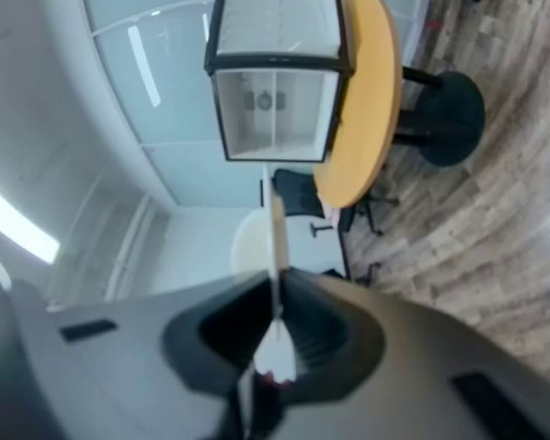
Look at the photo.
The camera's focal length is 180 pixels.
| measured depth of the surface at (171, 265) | 7 feet |
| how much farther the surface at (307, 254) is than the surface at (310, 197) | 2 feet |
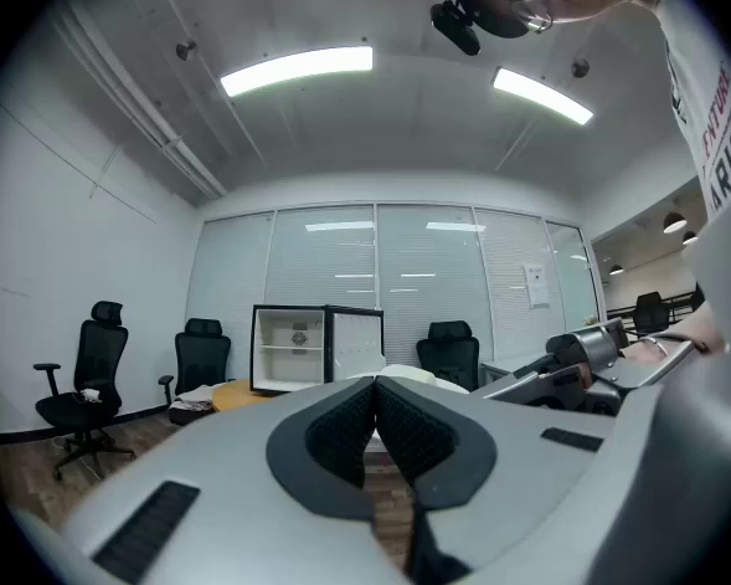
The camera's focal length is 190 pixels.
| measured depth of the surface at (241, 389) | 3 feet |
